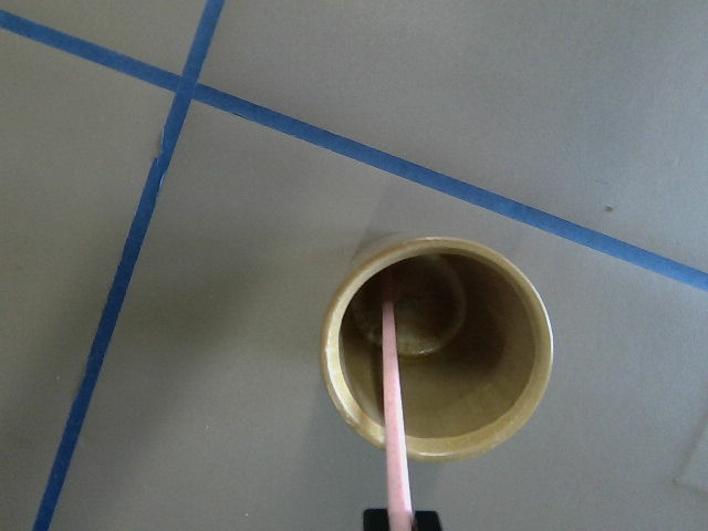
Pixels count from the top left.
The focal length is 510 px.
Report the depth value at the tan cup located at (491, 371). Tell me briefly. I'd say 23.2 centimeters.
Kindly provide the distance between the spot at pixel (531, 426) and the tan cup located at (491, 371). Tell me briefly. Just about 11.1 centimeters.
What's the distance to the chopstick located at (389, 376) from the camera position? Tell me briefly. 20.6 centimeters from the camera.
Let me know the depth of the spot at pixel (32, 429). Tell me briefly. I'd say 32.3 centimeters.
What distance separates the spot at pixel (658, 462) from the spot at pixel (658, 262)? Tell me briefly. Around 12.6 centimeters.
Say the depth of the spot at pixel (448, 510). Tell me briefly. It's 32.3 centimeters away.
